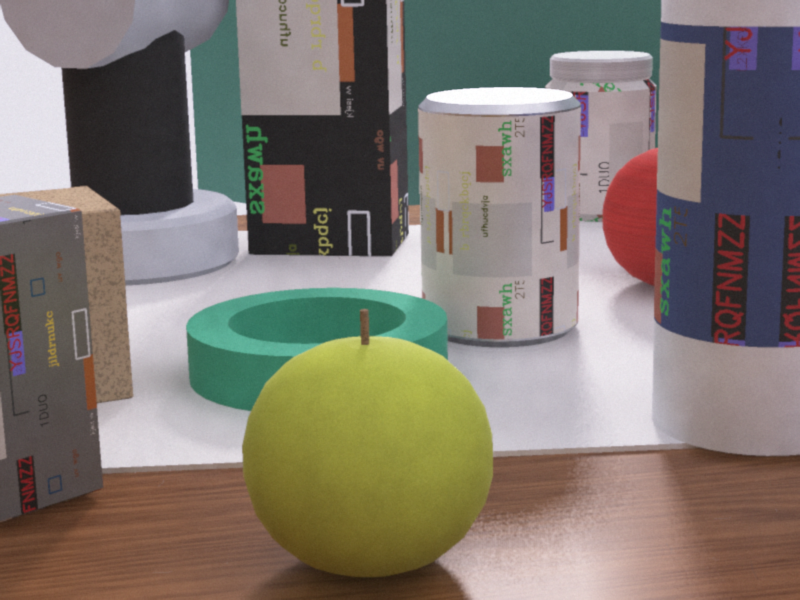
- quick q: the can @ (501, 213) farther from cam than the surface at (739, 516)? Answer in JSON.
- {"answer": true}
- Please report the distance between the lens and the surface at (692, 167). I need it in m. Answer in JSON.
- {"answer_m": 0.49}
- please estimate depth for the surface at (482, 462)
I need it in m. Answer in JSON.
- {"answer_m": 0.40}
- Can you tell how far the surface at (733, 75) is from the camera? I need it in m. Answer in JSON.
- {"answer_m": 0.48}
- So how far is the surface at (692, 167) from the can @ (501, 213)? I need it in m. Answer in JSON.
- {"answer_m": 0.14}
